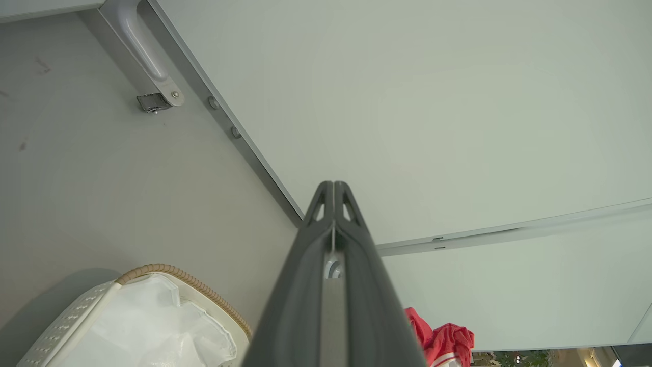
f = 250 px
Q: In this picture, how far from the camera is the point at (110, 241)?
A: approximately 408 mm
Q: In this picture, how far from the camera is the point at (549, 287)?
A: approximately 906 mm
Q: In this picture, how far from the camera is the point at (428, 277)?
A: approximately 984 mm
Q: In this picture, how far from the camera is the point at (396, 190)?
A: approximately 740 mm
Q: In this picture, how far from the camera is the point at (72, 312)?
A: approximately 278 mm
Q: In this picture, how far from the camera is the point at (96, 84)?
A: approximately 443 mm
